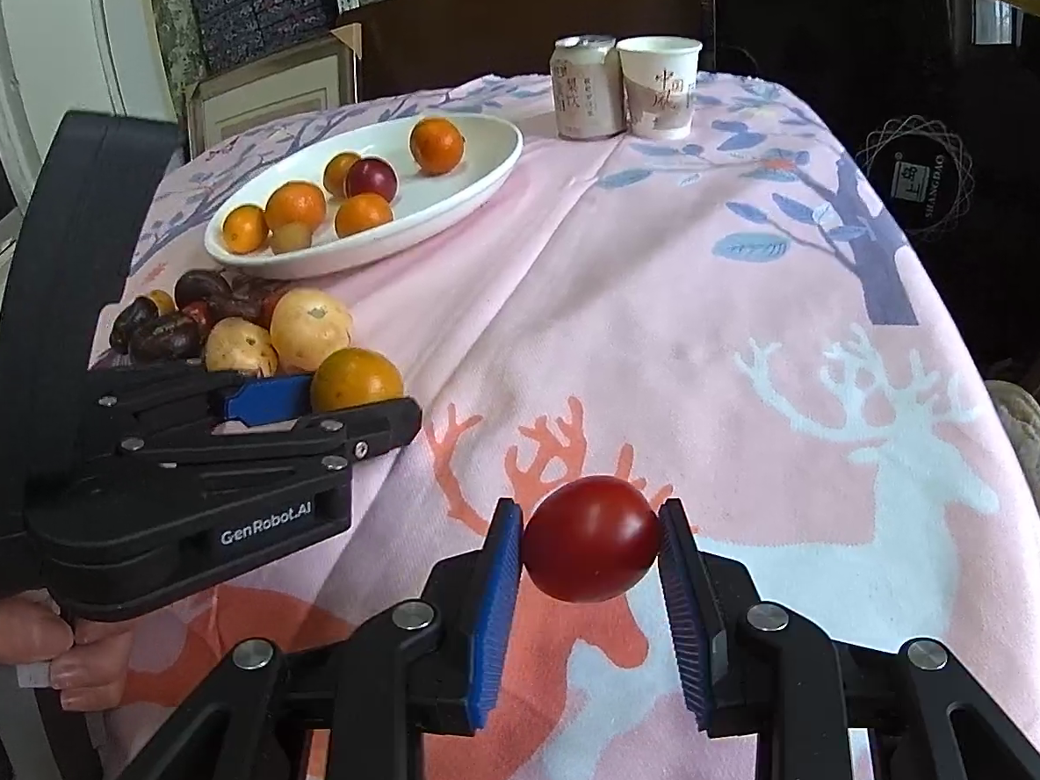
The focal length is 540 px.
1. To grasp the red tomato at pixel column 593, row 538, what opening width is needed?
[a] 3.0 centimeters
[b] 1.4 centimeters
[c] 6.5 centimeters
a
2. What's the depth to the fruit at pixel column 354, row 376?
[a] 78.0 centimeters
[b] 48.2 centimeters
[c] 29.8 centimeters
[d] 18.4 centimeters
d
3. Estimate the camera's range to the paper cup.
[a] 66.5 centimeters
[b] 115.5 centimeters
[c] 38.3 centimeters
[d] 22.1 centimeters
c
